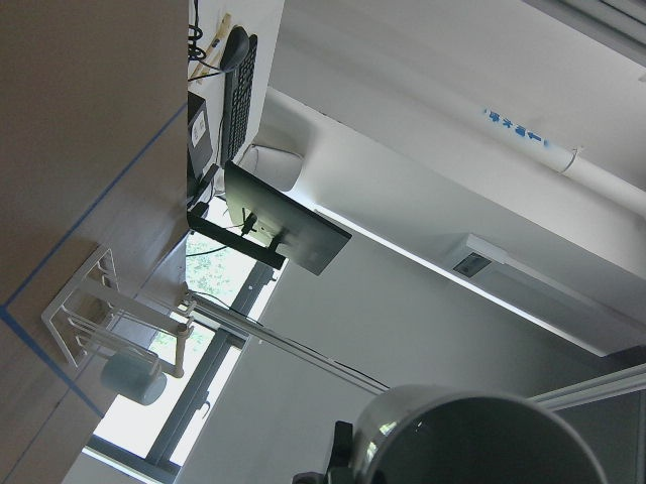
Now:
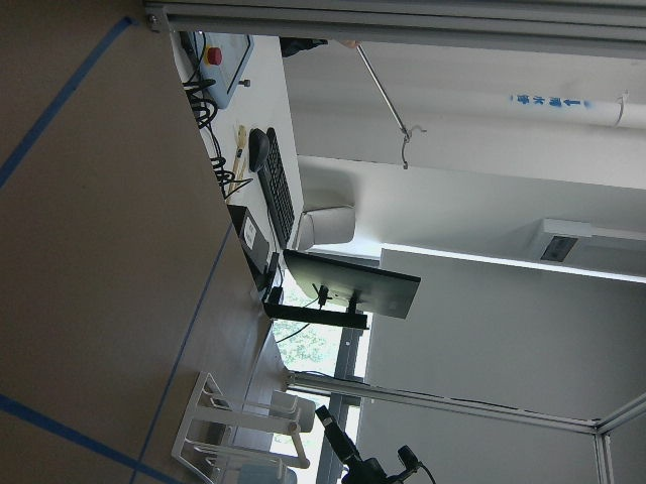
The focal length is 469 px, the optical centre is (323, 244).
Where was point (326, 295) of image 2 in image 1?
[252, 226]
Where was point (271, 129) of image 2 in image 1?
[254, 36]
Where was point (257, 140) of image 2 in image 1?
[238, 40]
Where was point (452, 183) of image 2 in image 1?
[403, 169]
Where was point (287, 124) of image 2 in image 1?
[271, 41]
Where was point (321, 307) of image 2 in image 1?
[243, 234]
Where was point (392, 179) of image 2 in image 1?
[349, 145]
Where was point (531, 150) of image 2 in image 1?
[483, 166]
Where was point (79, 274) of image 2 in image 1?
[2, 62]
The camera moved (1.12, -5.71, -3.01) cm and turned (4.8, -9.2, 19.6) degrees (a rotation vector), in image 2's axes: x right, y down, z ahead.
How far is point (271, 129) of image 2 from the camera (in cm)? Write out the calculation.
Match in image 1: (254, 36)
Lens distortion: small
Corrected for the turn = (254, 36) rotated by (-4.8, 9.2, -19.6) degrees = (274, 105)
Disparity in y = 105 - 129 = -24 px
Pixels from centre = 105 - 244 = -139 px
Depth = (focal length * move down - pixels from centre * move ahead) / disparity = (469 * (-5.71) - (-139) * (-3.01)) / (-24) = (-2677.99 - 418.39) / (-24) = -3096.38 / (-24) = 129.0 cm
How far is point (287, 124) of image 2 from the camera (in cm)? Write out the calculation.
Match in image 1: (271, 41)
Lens distortion: small
Corrected for the turn = (271, 41) rotated by (-4.8, 9.2, -19.6) degrees = (290, 103)
Disparity in y = 103 - 124 = -21 px
Pixels from centre = 103 - 244 = -141 px
Depth = (focal length * move down - pixels from centre * move ahead) / disparity = (469 * (-5.71) - (-141) * (-3.01)) / (-21) = (-2677.99 - 424.41) / (-21) = -3102.4 / (-21) = 147.7 cm
